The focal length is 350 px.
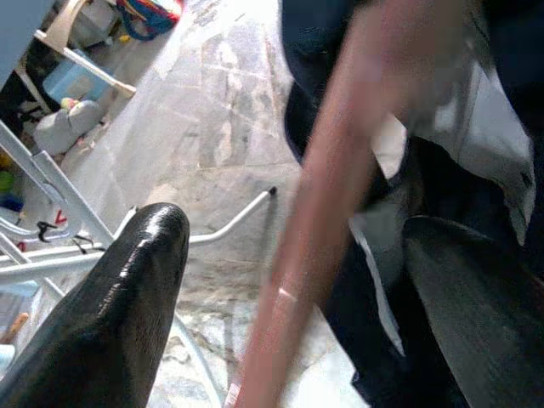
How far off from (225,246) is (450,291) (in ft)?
3.078

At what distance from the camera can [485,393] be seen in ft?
0.211

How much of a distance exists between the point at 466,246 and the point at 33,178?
0.654 meters

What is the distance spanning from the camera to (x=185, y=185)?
1.175 m

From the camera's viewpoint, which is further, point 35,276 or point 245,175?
point 245,175

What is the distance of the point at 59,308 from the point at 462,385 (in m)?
0.080

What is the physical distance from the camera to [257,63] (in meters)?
1.314

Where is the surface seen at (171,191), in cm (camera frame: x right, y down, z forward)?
(-36.6, -4.4, 119.6)

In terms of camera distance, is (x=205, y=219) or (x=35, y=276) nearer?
(x=35, y=276)

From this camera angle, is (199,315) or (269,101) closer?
(199,315)

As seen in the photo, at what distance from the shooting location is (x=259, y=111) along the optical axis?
3.871 ft

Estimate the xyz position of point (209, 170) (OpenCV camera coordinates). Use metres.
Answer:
(-0.225, -0.114, 1.156)

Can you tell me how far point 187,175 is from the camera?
3.922 feet

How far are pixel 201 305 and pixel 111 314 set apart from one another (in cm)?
93.8

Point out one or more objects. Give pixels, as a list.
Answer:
- pink bar (323,229)

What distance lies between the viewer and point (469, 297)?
0.068 m

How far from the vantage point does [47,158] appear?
0.543 m

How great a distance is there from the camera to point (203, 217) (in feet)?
3.529
